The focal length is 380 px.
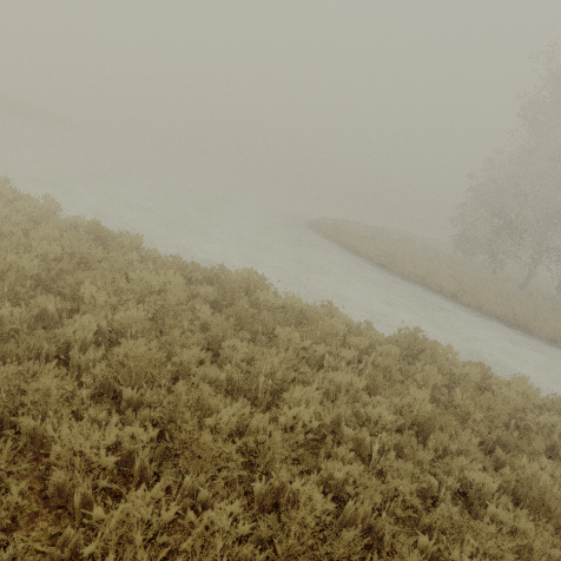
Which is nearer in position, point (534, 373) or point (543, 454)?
point (543, 454)

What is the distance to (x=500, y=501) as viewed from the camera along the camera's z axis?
14.6 ft

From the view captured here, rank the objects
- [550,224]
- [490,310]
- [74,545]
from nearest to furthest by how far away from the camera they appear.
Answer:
[74,545], [490,310], [550,224]

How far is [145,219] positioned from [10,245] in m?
8.36

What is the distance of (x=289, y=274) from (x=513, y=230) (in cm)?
1663

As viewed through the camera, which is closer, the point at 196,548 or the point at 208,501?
the point at 196,548

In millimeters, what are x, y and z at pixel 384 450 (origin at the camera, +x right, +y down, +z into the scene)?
(1441, 2347, 5011)

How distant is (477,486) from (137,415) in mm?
4322

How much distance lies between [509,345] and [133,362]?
13462 millimetres

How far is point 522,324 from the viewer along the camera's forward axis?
16.3 m

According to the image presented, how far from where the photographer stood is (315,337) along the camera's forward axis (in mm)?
6974

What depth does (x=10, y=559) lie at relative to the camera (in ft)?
8.89

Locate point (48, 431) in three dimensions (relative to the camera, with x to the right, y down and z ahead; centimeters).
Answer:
(-192, 127, 316)

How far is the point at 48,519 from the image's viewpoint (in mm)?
3089

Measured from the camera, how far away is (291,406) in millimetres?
4595

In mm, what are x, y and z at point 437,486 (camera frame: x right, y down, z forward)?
(1938, 2530, 4429)

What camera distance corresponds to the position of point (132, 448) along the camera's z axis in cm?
369

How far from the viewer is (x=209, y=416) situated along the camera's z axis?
4.40 metres

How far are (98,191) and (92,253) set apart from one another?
34.6 feet

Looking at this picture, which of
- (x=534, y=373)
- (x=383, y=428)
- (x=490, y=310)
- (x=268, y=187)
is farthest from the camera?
(x=268, y=187)

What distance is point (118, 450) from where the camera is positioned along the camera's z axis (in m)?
3.73
